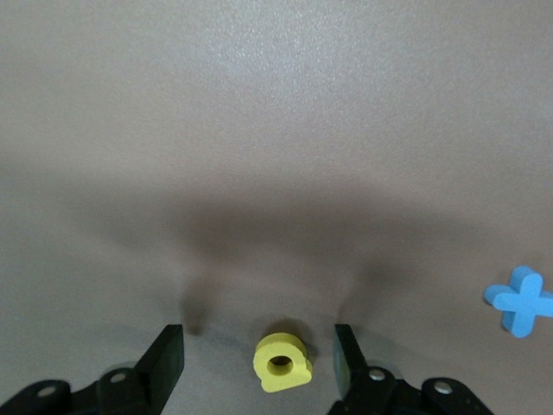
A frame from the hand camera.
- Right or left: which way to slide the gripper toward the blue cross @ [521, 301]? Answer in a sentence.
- With the gripper as reference, the blue cross @ [521, 301] sits to the right.
